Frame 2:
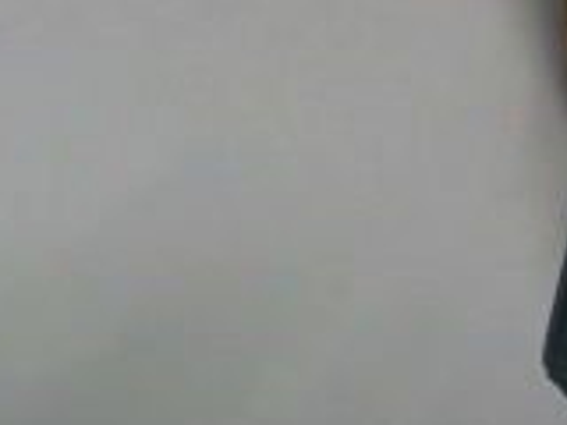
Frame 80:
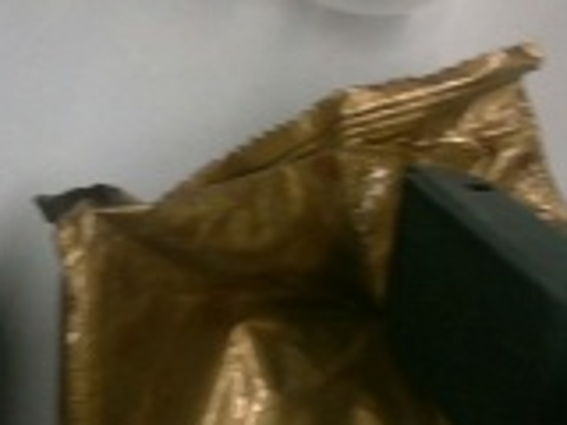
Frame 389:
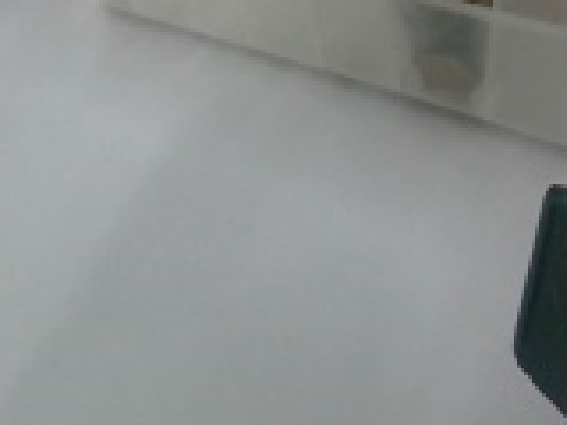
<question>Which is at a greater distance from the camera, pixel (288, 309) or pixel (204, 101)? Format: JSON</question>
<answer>{"result": "pixel (204, 101)"}</answer>
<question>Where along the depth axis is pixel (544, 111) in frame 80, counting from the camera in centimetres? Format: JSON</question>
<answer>{"result_cm": 15.7}</answer>
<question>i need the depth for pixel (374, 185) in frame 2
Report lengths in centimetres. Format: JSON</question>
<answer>{"result_cm": 18.6}</answer>
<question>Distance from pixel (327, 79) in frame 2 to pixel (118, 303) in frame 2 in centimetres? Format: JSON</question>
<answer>{"result_cm": 8.6}</answer>
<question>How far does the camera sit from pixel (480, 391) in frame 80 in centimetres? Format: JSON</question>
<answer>{"result_cm": 8.3}</answer>
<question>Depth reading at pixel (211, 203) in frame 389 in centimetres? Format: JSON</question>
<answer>{"result_cm": 24.4}</answer>
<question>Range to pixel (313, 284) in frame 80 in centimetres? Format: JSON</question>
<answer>{"result_cm": 9.3}</answer>
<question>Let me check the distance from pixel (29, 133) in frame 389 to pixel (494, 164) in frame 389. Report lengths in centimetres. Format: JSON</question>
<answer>{"result_cm": 15.7}</answer>
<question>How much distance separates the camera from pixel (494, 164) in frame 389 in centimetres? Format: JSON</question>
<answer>{"result_cm": 23.8}</answer>
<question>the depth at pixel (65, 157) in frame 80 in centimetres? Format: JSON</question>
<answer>{"result_cm": 11.5}</answer>
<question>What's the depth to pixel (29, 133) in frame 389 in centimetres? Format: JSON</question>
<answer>{"result_cm": 27.3}</answer>
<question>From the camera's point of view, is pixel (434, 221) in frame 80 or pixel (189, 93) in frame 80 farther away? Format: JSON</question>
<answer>{"result": "pixel (189, 93) in frame 80"}</answer>
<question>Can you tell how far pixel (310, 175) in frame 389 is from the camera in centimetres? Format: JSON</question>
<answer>{"result_cm": 24.5}</answer>
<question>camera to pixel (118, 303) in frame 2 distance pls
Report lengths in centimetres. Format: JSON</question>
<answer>{"result_cm": 15.7}</answer>
